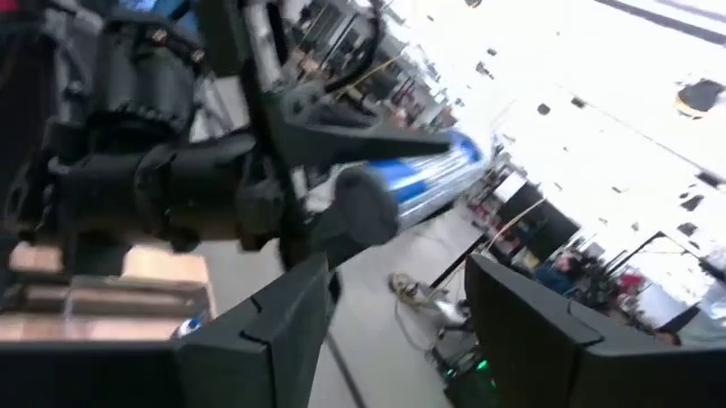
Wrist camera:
fingertips to the bottle at (x=425, y=175): 6.1 cm
